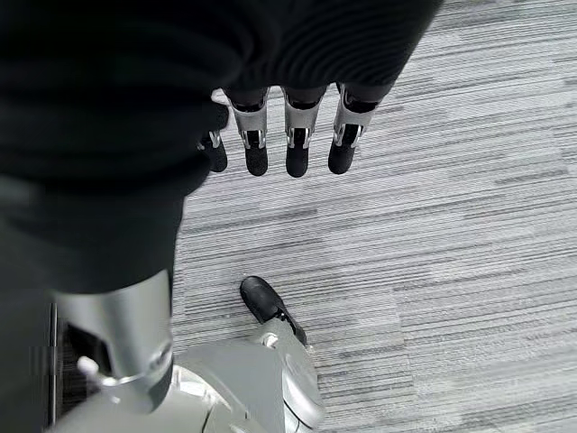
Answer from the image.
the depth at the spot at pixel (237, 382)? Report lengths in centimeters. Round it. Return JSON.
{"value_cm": 22}
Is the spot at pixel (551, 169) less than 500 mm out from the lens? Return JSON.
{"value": false}
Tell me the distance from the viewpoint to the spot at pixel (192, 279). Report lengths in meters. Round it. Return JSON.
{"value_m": 0.63}
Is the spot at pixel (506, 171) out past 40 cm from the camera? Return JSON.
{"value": true}
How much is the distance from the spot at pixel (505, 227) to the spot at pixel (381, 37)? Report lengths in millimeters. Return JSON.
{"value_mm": 708}
